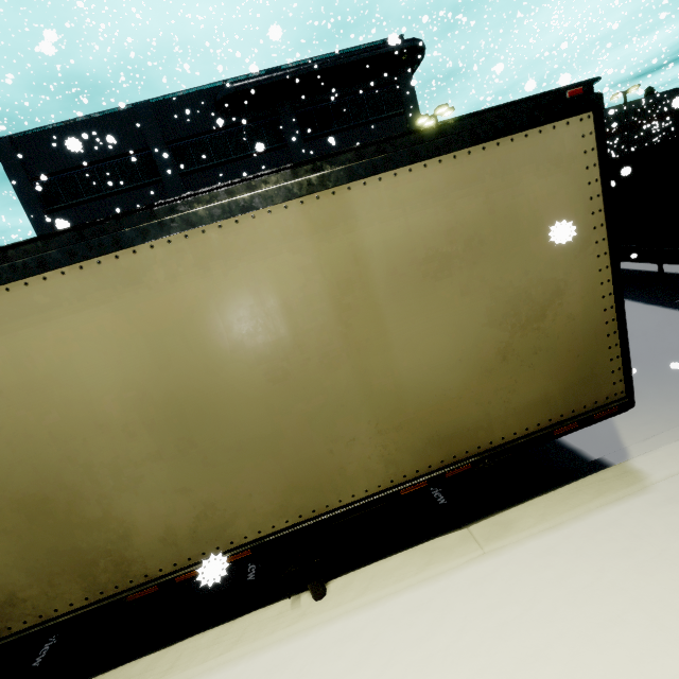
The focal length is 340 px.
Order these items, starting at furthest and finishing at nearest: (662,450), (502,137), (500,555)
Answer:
(662,450), (500,555), (502,137)

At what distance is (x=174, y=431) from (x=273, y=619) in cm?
216

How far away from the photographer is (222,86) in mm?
20453

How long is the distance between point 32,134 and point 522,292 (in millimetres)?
27724

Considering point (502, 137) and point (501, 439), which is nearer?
point (502, 137)

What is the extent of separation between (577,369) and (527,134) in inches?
79.9

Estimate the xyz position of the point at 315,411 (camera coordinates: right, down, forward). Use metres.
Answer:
(-0.19, 0.58, 2.74)

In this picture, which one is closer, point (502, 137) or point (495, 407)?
point (502, 137)

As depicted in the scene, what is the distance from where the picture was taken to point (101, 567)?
2.70m

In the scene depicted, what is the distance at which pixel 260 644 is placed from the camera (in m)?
3.06

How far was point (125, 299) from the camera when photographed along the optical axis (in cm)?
237

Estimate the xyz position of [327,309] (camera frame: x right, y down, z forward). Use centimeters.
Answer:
(-9, -23, 261)

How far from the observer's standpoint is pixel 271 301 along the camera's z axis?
2531mm

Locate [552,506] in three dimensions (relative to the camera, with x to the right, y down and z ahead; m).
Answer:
(2.19, 1.72, 3.49)

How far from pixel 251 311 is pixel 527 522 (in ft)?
11.1

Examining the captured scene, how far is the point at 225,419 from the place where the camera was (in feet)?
8.66

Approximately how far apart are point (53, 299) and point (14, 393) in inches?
28.6

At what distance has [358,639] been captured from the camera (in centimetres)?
289

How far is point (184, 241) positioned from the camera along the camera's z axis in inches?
93.0

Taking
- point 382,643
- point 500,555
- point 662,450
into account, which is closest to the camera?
point 382,643

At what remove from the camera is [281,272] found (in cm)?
250

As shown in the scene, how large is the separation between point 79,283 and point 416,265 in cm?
241

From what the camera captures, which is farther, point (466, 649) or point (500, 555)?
point (500, 555)
